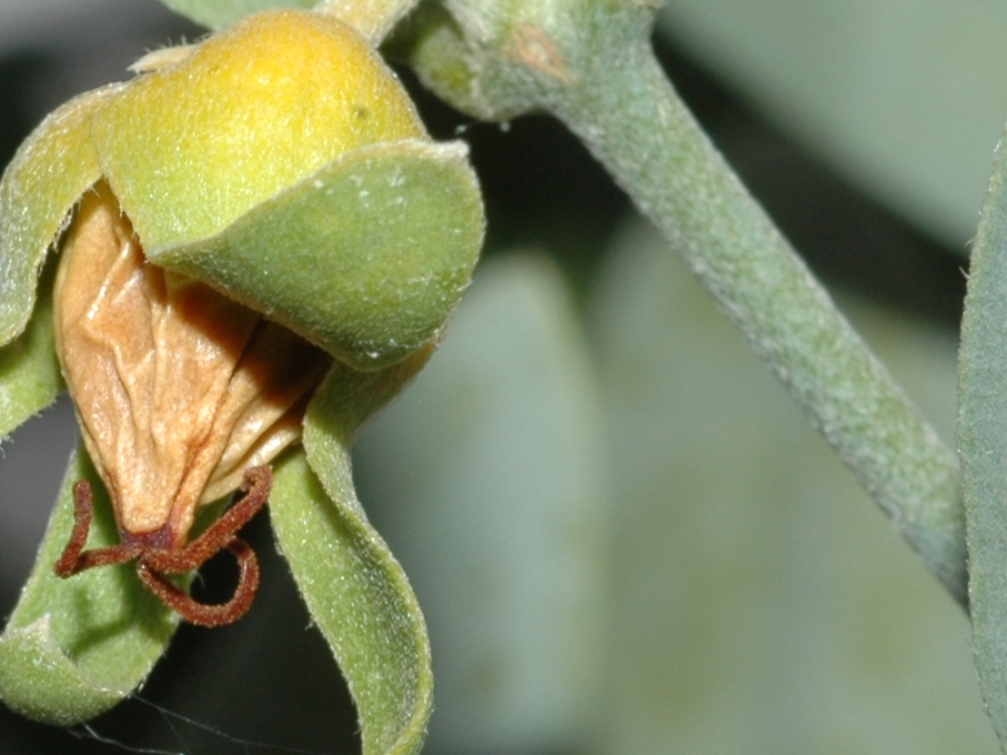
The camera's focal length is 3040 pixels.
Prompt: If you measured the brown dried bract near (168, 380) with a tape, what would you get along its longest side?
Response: 1.0 cm

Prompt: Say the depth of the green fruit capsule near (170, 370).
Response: 7.2 cm

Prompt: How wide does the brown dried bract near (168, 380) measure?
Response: 0.5 cm

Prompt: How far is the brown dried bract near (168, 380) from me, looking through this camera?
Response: 7.2 cm

